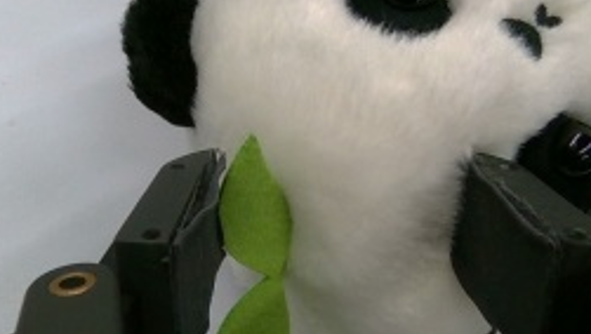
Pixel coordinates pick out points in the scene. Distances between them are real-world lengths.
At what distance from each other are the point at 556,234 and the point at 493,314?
0.021 m

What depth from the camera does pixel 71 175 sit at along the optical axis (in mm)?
179

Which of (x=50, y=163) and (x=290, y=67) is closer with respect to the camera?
(x=290, y=67)

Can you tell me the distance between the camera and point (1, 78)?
7.76 inches

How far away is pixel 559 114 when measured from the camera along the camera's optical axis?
0.094 meters

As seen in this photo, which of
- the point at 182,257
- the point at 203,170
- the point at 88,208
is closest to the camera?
the point at 182,257

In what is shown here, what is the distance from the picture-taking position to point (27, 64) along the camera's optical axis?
0.204m

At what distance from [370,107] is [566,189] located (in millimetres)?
41

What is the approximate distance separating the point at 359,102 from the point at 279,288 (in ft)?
0.137

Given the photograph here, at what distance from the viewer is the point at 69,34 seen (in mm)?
219

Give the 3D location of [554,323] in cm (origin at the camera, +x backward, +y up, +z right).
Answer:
(-7.0, -2.2, 3.6)

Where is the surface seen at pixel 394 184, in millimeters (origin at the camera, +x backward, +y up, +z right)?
(-95, -3, 18)

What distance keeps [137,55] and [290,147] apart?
41 millimetres

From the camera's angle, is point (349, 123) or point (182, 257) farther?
point (349, 123)

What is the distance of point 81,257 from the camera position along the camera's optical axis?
163mm

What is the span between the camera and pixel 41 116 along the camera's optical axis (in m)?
0.191

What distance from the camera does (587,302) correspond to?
6.9 centimetres

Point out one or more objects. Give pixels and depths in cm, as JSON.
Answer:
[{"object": "green felt leaf", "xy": [253, 224], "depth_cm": 9.7}]
